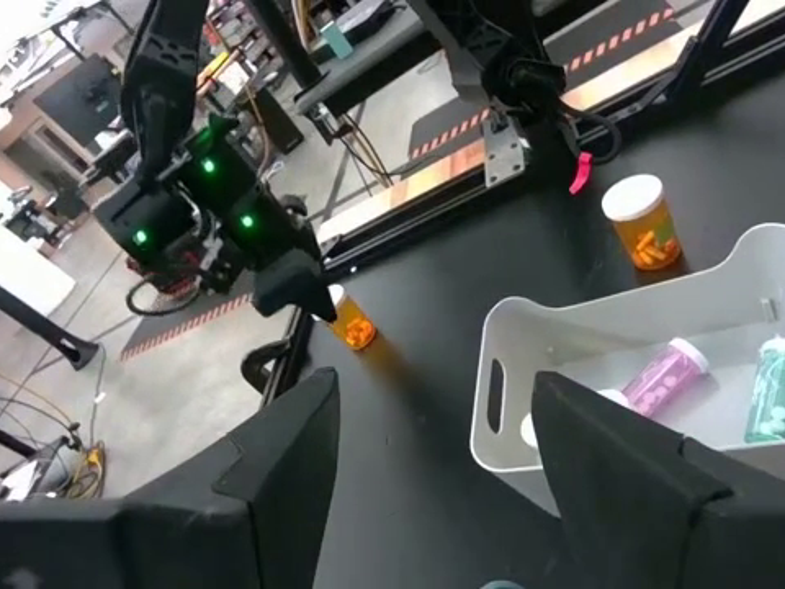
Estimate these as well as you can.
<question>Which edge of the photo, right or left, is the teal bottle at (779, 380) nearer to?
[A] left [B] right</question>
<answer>B</answer>
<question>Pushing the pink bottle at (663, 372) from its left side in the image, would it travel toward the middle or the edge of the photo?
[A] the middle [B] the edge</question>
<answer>B</answer>
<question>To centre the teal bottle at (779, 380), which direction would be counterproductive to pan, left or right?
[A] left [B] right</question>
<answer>A</answer>
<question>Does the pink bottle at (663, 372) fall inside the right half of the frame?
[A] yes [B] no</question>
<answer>A</answer>
